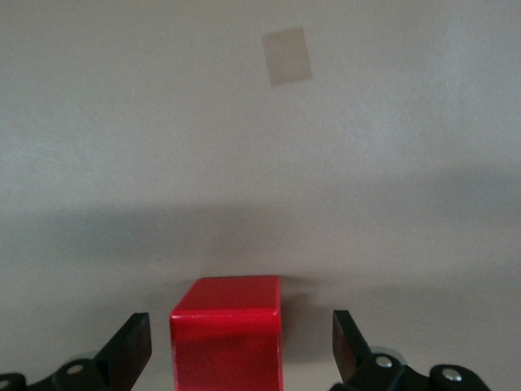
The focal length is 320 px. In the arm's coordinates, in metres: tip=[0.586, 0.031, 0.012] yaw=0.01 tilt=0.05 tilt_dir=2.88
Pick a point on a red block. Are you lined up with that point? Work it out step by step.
Red block: at (227, 332)
Going straight down, the gripper lands at: (243, 318)
Error right in the image ≈ -0.004 m
Error up in the image ≈ 0.006 m, after correcting for the viewing angle (in raw pixels, the point is below the landing spot)
Image right, in the arm's axes = (cos(yaw), sin(yaw)) = (cos(0.01), sin(0.01)) = (1.000, 0.010)
Image up, in the arm's axes = (-sin(yaw), cos(yaw)) = (-0.010, 1.000)
Move = error right × image right + error up × image up = -0.004 × (1.000, 0.010) + 0.006 × (-0.010, 1.000) = (-0.004, 0.006) m
New position = tip + move = (0.586, 0.031) + (-0.004, 0.006) = (0.582, 0.037) m
Distance to move = √((-0.004)² + 0.006²) = 0.007 m
Lined up (within 0.02 m)? 0.007 < 0.02, so yes
